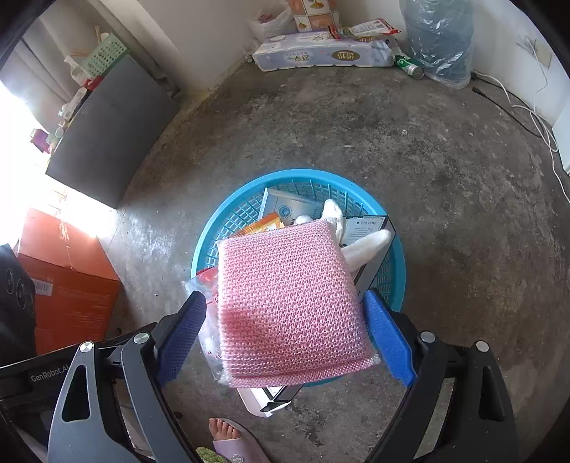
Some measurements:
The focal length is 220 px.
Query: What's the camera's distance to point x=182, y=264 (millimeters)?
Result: around 543 mm
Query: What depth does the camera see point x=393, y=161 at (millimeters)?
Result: around 439 mm
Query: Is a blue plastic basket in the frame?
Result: yes
